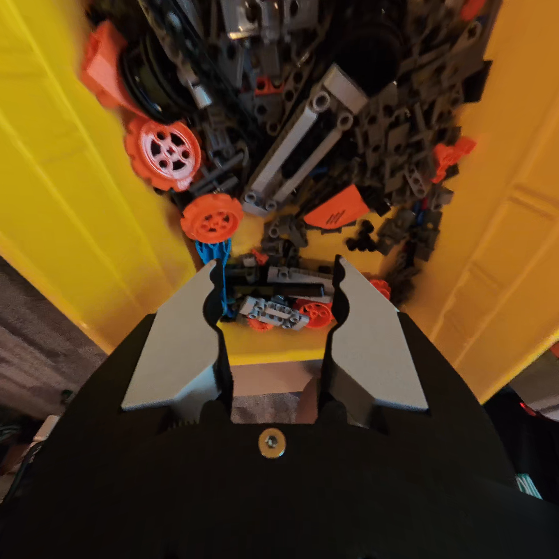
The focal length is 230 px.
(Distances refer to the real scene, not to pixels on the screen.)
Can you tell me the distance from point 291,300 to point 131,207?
0.436ft

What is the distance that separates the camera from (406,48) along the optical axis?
0.352 ft

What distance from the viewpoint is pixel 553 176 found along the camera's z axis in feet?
0.324

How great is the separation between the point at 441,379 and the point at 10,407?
3239mm

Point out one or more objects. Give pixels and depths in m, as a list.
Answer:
- yellow plastic bin (75, 187): 0.095 m

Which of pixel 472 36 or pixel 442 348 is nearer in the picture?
pixel 472 36

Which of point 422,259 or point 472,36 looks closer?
point 472,36

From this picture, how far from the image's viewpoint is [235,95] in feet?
0.354

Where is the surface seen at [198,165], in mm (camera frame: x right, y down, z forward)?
(-47, -66, 136)

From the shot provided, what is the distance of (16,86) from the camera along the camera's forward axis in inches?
3.00

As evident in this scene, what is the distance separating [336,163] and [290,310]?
11.3 centimetres

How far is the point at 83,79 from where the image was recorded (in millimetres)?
96

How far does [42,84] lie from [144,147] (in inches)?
1.53

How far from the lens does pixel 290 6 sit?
94 mm

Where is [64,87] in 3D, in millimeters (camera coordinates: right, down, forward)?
(-83, -74, 91)

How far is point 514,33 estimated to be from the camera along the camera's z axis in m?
0.104

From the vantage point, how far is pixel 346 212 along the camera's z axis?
0.515ft

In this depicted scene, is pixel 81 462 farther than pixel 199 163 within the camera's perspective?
No
